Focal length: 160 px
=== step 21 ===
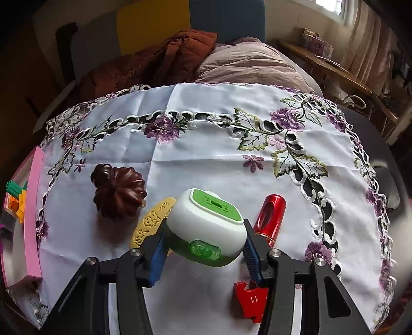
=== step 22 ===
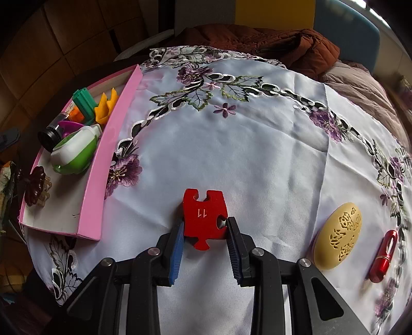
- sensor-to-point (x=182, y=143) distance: 0.16 m
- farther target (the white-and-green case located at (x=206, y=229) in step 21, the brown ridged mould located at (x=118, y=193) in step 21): The brown ridged mould
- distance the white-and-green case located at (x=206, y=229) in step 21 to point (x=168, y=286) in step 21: 0.09 m
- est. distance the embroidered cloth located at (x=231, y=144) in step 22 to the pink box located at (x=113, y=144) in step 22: 0.13 m
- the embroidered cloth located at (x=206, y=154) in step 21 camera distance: 0.20 m
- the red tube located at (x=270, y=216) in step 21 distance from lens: 0.14 m
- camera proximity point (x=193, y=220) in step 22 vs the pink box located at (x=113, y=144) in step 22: Point (x=193, y=220) in step 22
